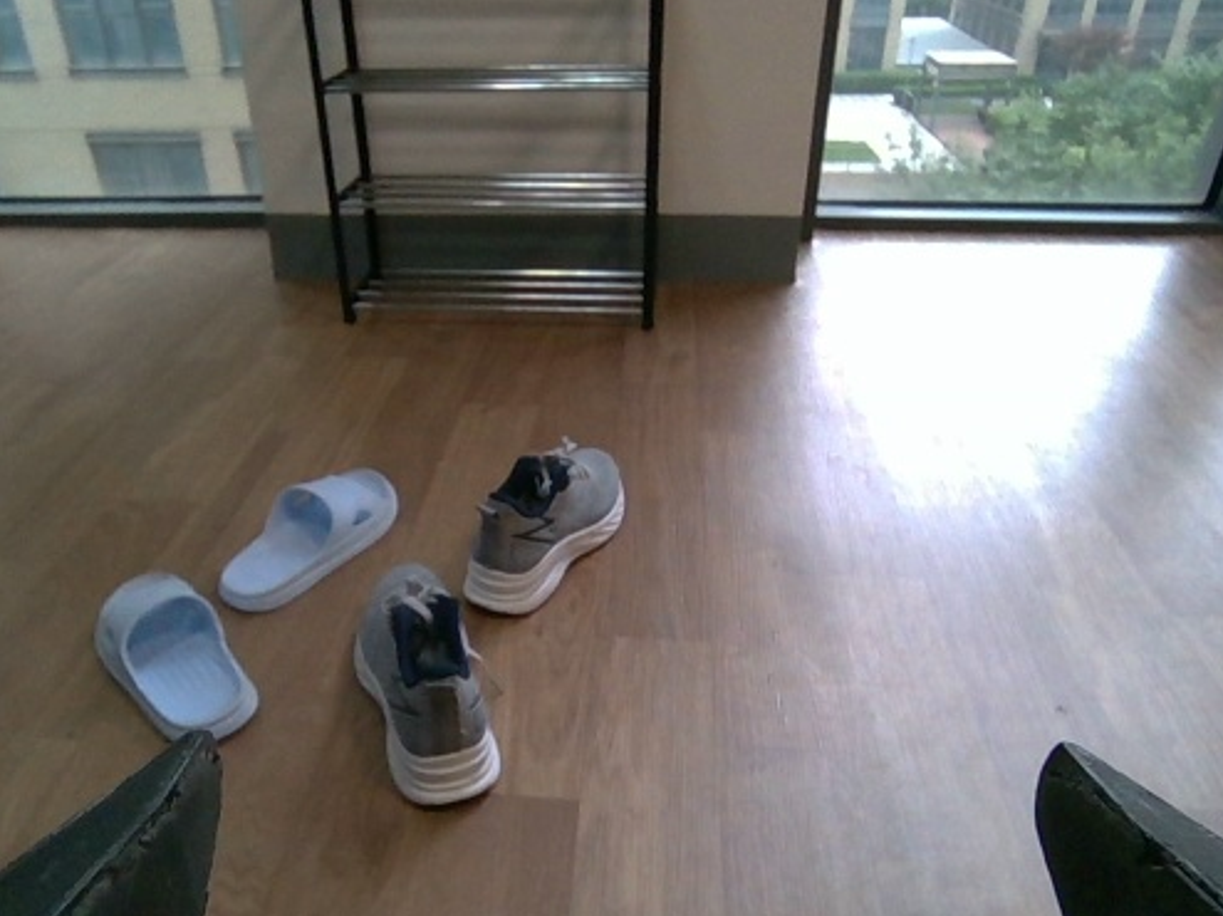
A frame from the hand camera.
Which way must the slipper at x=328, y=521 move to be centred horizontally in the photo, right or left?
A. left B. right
B
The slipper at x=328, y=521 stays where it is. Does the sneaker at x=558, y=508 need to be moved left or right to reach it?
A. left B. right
A
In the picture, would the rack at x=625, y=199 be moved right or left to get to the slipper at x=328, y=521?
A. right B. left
B
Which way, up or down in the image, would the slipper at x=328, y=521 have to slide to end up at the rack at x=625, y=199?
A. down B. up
B
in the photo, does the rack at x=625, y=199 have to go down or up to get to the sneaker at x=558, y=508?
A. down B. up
A
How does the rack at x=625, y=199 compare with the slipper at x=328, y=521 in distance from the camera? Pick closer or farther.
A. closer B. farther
B
